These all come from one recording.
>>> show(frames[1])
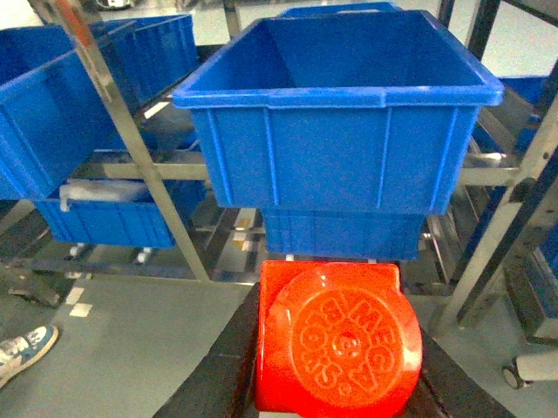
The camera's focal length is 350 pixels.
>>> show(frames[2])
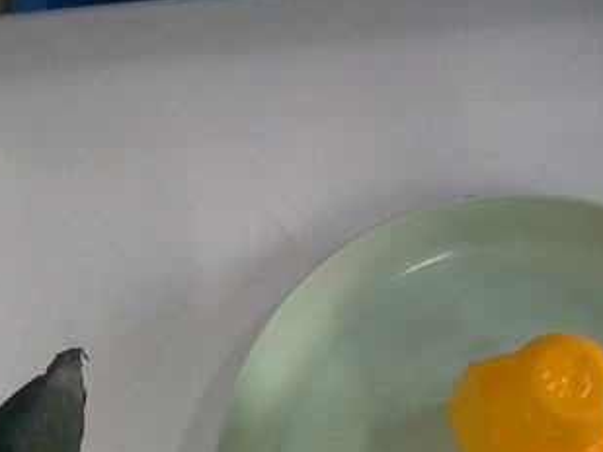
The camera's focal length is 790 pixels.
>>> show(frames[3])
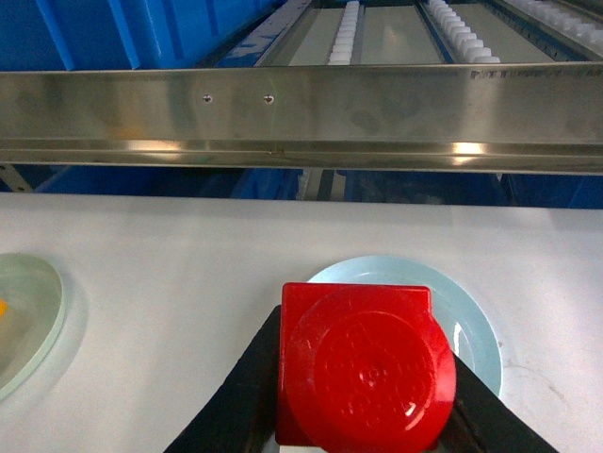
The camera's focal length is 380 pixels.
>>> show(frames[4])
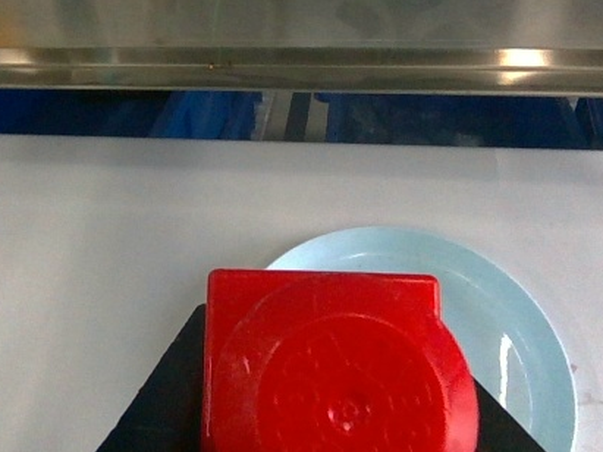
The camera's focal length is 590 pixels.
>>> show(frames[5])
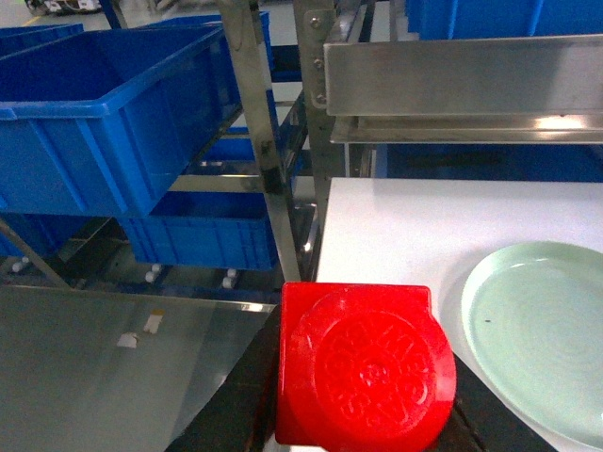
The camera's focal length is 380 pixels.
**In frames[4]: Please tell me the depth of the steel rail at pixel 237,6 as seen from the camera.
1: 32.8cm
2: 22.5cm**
1: 32.8cm

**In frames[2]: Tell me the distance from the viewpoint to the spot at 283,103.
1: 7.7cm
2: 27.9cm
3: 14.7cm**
2: 27.9cm

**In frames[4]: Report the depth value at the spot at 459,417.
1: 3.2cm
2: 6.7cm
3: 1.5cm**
2: 6.7cm

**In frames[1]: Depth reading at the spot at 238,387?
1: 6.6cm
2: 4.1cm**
1: 6.6cm

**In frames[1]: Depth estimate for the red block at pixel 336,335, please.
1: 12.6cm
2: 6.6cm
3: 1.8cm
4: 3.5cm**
2: 6.6cm

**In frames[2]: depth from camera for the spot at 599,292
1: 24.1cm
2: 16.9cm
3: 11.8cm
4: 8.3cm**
1: 24.1cm

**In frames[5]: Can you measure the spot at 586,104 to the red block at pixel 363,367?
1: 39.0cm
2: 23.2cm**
1: 39.0cm

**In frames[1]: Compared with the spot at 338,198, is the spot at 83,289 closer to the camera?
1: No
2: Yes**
1: No

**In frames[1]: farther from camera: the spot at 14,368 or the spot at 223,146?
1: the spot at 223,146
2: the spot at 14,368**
2: the spot at 14,368

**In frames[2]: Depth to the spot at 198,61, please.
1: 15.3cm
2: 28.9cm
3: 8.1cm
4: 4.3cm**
2: 28.9cm

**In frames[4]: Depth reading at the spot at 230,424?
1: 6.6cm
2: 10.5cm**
1: 6.6cm

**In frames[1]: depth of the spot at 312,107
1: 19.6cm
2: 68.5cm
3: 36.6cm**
3: 36.6cm

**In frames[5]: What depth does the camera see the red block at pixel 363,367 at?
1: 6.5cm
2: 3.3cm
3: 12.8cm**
1: 6.5cm

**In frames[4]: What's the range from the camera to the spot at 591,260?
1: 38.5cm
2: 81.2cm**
1: 38.5cm

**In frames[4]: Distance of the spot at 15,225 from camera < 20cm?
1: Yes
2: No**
2: No

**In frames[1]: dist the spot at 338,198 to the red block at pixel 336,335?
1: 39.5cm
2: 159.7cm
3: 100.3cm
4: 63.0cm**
1: 39.5cm

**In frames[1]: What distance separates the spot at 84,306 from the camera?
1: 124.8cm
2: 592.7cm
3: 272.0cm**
1: 124.8cm

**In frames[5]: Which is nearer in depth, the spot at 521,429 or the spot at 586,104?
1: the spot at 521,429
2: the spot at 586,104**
1: the spot at 521,429

